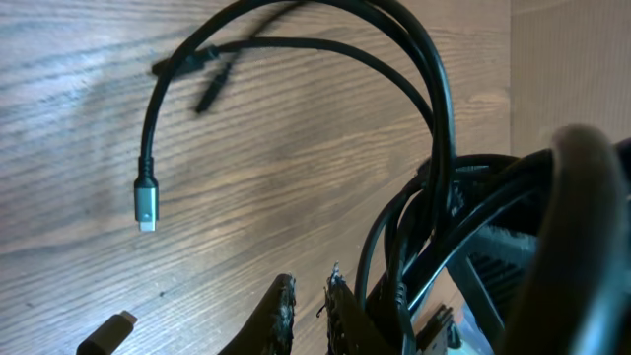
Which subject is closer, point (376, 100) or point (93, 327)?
point (93, 327)

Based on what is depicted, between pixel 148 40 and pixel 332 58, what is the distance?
0.618 feet

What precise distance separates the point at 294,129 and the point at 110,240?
0.594 ft

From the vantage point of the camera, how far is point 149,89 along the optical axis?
22.6 centimetres

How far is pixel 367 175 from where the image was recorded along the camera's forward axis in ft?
1.341

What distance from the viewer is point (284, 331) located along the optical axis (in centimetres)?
6.8

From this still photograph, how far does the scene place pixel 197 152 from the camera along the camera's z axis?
254 millimetres

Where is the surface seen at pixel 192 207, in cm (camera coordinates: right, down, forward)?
(-9.9, 2.4, 25.5)

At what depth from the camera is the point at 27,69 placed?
181 millimetres

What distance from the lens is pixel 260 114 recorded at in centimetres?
29.2

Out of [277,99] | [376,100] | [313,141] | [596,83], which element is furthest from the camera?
[596,83]

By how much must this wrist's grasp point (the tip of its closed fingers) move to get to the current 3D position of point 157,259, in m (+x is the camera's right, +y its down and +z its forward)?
(-0.119, 0.028, 0.144)

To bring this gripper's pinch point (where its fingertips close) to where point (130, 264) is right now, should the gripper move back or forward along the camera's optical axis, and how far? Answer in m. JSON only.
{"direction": "forward", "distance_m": 0.132}

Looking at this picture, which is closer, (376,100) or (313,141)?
(313,141)

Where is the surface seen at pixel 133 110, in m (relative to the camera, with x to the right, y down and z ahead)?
(-0.126, -0.046, 0.220)

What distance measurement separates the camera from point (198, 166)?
255mm

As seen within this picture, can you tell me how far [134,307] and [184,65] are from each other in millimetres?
182

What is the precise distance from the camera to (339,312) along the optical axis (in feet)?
0.229

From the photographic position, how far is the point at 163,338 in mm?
247

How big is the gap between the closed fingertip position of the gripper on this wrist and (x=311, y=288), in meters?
0.276

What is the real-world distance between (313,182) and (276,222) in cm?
6.0

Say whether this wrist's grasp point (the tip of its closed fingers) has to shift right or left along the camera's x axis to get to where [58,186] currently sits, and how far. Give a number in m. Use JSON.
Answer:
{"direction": "left", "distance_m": 0.158}

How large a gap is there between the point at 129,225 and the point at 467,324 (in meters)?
0.667

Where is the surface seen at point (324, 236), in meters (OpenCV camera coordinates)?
(0.010, 0.066, 0.364)

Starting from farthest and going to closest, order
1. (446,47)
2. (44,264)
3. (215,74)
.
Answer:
(446,47) > (215,74) > (44,264)

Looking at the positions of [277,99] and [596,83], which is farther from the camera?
[596,83]

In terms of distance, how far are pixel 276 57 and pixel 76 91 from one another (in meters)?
0.162
